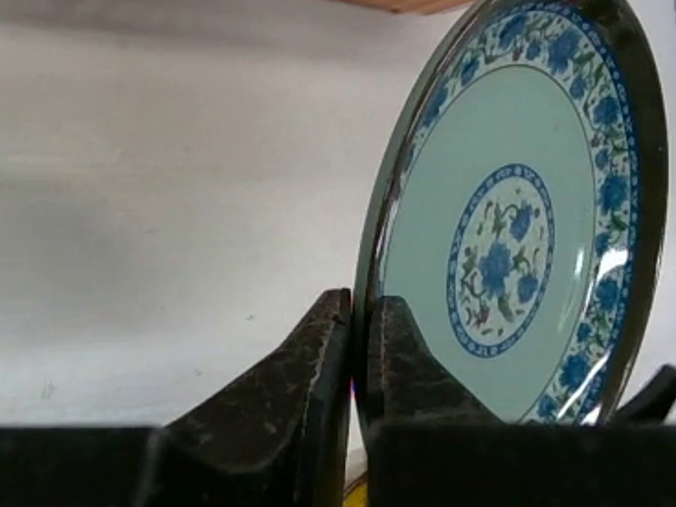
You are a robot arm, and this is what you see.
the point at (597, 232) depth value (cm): 23
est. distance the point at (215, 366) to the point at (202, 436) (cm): 27
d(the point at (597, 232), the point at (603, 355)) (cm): 4
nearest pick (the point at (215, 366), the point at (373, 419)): point at (373, 419)
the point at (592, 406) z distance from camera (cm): 23
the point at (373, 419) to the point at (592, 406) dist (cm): 17
